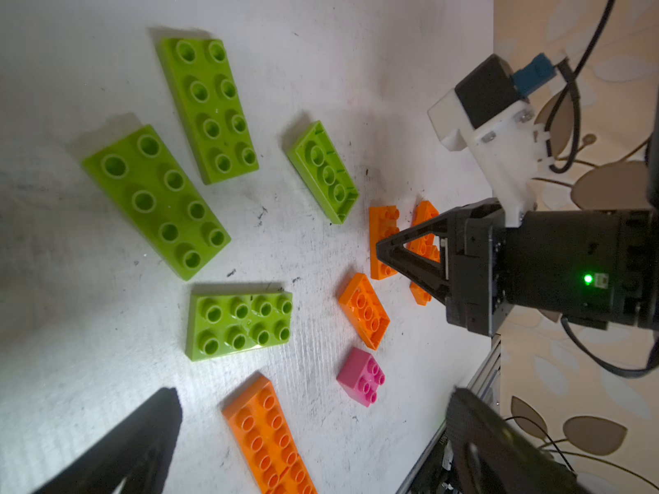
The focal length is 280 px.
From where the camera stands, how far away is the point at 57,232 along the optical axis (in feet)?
0.340

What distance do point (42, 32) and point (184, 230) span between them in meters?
0.085

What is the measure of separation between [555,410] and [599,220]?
0.615 m

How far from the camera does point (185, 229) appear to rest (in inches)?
5.16

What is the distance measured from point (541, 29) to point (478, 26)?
17.2 cm

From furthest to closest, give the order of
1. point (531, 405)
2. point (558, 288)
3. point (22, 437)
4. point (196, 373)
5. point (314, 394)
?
point (531, 405)
point (314, 394)
point (558, 288)
point (196, 373)
point (22, 437)

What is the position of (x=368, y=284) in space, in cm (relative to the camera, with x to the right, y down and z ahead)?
(3.3, 3.0, 23.8)

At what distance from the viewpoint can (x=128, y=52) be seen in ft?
0.384

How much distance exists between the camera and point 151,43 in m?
0.123

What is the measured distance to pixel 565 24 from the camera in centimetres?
48.1

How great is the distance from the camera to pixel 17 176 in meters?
0.095

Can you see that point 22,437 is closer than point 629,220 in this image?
Yes

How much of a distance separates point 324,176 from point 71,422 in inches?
7.15

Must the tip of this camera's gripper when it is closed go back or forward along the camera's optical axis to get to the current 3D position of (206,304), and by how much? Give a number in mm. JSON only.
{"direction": "forward", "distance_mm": 45}

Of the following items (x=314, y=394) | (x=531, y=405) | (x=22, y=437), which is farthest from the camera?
(x=531, y=405)

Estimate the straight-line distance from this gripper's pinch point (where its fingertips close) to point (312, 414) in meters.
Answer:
0.140

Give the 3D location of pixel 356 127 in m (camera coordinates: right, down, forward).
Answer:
(0.022, -0.095, 0.234)

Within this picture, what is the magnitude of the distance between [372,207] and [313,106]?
100 millimetres

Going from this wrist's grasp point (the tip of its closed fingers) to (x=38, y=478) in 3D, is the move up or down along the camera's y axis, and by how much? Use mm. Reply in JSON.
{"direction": "down", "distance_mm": 37}

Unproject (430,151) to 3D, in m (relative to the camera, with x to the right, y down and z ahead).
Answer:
(0.118, -0.106, 0.335)

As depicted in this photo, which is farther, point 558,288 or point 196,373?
point 558,288

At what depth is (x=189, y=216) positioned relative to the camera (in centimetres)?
12.8

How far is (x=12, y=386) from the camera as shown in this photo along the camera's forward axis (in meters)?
0.097

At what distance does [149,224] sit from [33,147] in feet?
0.150

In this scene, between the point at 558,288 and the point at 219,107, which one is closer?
the point at 219,107

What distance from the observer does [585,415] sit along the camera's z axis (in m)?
0.559

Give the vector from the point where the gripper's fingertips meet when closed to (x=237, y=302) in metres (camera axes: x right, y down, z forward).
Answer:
(-0.045, -0.021, 0.054)
